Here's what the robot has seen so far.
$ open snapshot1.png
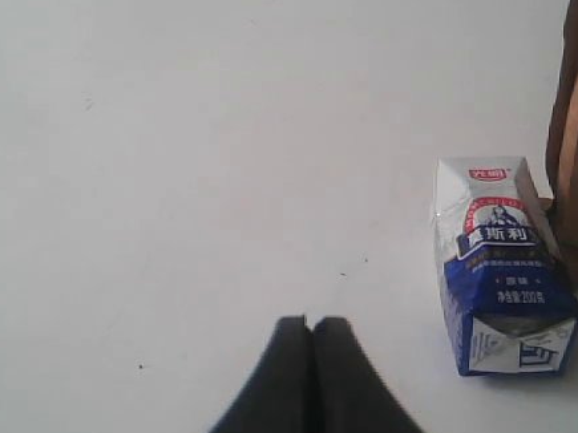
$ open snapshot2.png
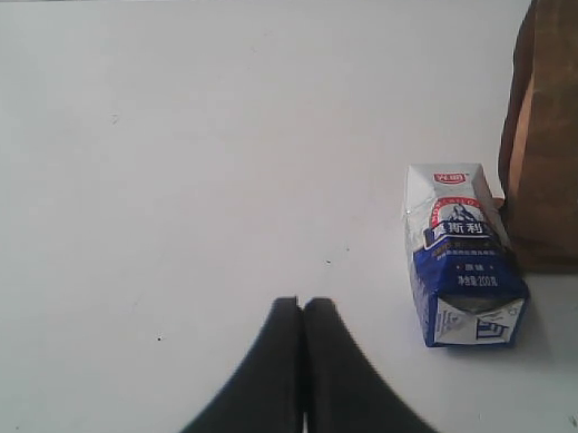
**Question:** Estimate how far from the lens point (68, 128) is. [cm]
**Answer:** 48.0

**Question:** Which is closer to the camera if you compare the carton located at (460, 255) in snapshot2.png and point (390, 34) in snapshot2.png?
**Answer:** carton located at (460, 255) in snapshot2.png

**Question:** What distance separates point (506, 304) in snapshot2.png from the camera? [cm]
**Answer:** 24.9

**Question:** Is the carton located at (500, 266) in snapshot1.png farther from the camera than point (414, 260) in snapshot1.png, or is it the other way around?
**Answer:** point (414, 260) in snapshot1.png

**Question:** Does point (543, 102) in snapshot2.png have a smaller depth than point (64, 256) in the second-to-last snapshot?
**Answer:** Yes

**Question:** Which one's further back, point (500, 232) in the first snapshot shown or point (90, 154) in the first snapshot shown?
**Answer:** point (90, 154) in the first snapshot shown

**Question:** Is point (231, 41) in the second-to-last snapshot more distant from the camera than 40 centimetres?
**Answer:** Yes

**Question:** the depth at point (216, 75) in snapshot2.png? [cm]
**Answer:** 54.1

